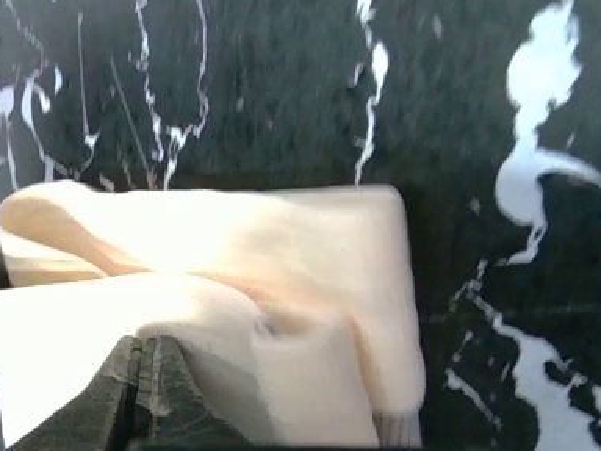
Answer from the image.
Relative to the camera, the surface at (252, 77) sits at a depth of 12 cm.
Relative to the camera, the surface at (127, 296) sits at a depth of 14 cm.
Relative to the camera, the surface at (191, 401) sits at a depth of 10 cm.
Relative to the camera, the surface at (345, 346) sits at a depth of 12 cm.
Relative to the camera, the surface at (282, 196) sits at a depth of 12 cm.
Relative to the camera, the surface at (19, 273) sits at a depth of 16 cm.
